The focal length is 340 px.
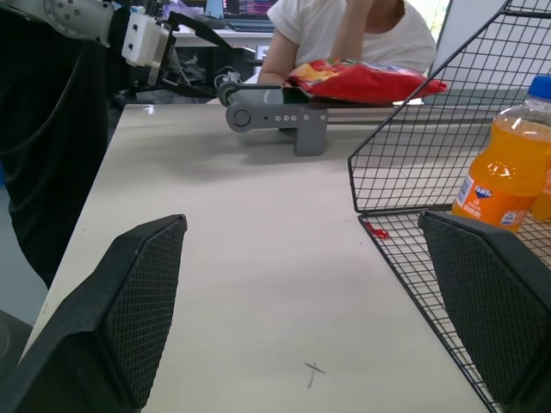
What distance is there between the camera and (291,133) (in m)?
0.536

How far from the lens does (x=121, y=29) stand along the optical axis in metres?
0.385

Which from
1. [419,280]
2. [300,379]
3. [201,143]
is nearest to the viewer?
[300,379]

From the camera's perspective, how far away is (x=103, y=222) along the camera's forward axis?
329mm

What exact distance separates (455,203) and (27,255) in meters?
0.906

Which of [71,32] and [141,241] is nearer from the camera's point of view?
[141,241]

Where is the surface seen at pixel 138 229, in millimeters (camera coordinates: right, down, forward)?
(-32, 6, 82)

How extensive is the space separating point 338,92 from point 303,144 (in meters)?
0.086

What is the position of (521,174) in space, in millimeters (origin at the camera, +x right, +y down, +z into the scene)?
(216, -28, 287)

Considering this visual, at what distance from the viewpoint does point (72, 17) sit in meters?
0.378

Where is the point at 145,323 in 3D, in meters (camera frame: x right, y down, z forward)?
(-0.026, 0.024, 0.070)

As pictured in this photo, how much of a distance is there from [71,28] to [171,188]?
0.718 feet

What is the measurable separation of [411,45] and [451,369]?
2.982 feet

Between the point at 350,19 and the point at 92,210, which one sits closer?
the point at 92,210

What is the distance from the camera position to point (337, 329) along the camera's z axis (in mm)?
235

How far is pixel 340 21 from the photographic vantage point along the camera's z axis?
2.810 ft

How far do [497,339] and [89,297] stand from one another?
8.0 cm

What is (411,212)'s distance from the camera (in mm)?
369

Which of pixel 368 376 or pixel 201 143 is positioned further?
pixel 201 143

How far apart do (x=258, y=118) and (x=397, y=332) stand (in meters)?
0.308

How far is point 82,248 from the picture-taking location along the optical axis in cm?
29.9

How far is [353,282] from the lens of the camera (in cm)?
27.5

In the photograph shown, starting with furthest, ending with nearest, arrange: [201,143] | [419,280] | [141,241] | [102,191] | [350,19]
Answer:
[350,19], [201,143], [102,191], [419,280], [141,241]
